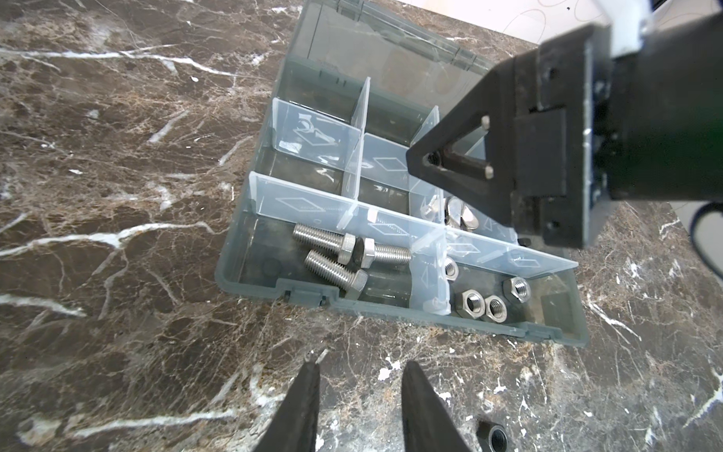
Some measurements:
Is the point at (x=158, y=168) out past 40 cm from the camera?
no
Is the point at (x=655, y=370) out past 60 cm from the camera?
no
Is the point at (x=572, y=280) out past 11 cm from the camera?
yes
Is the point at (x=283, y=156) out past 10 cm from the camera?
yes
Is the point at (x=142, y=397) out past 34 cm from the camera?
no
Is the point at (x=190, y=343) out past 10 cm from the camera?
yes
